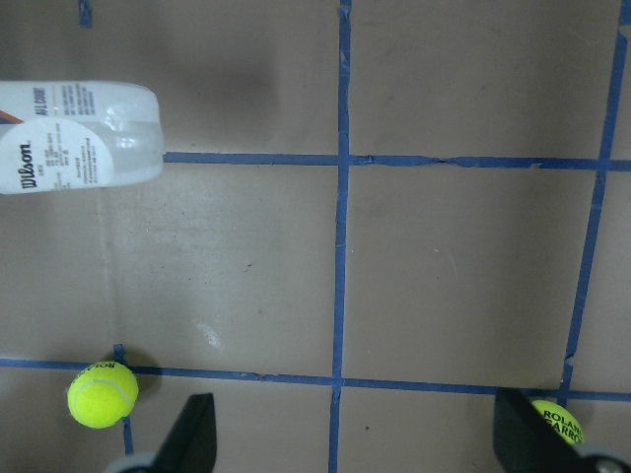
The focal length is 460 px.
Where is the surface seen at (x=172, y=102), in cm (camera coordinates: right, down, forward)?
(-13.9, -12.8, 43.8)

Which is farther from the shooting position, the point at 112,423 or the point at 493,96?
the point at 112,423

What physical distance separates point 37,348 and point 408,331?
0.42 meters

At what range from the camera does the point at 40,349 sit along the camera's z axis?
522 millimetres

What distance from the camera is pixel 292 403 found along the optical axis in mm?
510

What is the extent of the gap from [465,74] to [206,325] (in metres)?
0.36

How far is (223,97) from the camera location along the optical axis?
0.43 meters

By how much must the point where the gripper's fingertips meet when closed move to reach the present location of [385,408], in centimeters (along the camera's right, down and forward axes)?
(6.3, 13.0, 34.1)

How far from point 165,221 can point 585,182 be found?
1.335 feet

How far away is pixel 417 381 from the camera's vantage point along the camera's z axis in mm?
489

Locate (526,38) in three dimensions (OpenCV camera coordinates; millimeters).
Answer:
(182, -172, 397)

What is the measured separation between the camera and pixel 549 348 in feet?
1.53

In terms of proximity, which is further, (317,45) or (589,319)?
(589,319)

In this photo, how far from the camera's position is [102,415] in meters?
0.46

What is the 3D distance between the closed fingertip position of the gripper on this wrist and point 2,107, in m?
0.28

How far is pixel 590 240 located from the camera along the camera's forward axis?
43.6cm

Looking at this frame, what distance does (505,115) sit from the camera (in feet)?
1.36

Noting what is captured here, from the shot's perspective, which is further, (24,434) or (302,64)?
(24,434)

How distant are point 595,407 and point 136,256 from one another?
1.661ft

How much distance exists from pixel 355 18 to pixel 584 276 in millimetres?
326

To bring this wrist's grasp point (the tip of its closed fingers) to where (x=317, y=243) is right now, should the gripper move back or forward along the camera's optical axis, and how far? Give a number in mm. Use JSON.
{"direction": "forward", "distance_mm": 300}

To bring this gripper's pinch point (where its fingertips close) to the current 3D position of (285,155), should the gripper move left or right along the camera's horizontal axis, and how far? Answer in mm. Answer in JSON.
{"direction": "left", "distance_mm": 43}

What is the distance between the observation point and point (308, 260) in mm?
466

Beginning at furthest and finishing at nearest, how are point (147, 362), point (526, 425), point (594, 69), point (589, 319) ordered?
point (147, 362), point (589, 319), point (594, 69), point (526, 425)

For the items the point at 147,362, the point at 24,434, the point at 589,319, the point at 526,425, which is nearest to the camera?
the point at 526,425

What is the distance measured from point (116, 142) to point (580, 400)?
50.5cm

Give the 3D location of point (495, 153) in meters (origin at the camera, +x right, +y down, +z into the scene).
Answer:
(0.164, -0.077, 0.423)
